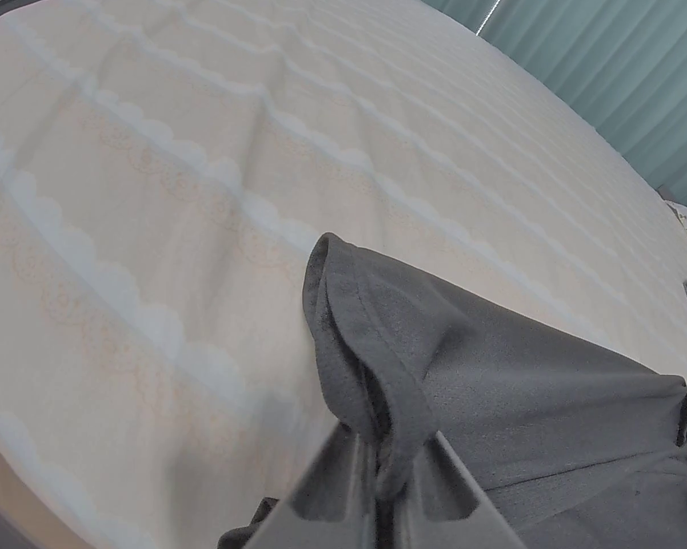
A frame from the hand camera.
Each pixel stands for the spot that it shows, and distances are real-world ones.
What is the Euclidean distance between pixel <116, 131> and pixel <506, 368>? ~0.255 m
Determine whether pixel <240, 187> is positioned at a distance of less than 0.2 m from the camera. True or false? true
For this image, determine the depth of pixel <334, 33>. ~0.310 m
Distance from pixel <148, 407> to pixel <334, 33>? ~0.416 m
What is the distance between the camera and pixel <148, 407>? ~0.093 m
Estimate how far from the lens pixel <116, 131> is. ~0.138 m
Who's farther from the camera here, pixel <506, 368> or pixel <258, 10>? pixel <258, 10>
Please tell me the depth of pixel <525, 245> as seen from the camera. ~0.222 m
